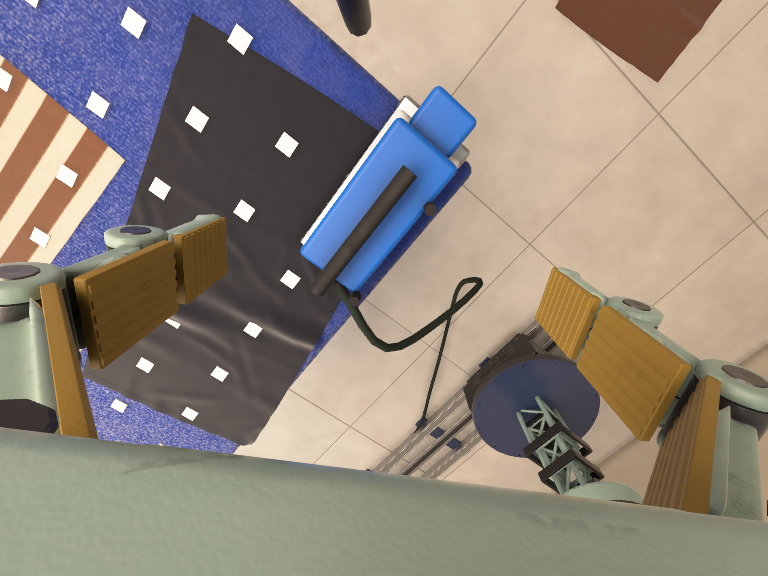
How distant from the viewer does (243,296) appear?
1.968 ft

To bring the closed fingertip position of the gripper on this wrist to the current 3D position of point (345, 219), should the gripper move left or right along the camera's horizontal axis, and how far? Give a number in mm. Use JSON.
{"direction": "left", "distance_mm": 53}

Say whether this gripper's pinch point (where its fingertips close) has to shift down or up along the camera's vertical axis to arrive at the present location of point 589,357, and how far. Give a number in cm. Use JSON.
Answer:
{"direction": "down", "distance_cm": 4.0}

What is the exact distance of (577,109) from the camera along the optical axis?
1.25 m

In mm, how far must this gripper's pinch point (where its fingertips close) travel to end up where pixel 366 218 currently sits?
257

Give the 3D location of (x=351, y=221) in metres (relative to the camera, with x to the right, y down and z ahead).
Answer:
(-0.043, -0.088, 0.474)

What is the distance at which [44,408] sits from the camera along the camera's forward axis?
3.8cm

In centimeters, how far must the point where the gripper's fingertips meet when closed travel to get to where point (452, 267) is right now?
130.6

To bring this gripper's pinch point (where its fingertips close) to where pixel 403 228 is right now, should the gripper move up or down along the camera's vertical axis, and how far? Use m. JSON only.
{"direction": "up", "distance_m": 0.069}

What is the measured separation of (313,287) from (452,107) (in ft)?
0.94

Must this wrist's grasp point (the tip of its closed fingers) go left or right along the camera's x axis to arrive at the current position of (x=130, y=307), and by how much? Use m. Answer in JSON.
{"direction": "left", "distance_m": 0.091}

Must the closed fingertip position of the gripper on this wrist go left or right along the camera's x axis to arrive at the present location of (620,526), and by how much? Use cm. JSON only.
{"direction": "right", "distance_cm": 1.8}

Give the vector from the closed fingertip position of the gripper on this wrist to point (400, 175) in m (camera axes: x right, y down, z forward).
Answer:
(0.017, -0.122, 0.225)

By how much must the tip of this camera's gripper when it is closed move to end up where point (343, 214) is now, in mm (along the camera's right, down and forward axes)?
(-55, -86, 271)

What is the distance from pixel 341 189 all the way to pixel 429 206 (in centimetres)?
14.5

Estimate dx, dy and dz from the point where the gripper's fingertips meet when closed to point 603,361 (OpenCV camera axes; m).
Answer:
(0.087, 0.040, -0.054)

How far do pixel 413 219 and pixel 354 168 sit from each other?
119mm

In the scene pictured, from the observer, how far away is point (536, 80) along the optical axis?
121.6cm

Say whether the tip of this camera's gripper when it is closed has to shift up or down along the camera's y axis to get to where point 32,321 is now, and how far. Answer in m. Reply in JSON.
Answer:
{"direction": "down", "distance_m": 0.018}

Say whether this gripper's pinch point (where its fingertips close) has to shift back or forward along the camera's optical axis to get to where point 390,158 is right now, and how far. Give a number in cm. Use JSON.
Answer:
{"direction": "forward", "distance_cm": 24.4}
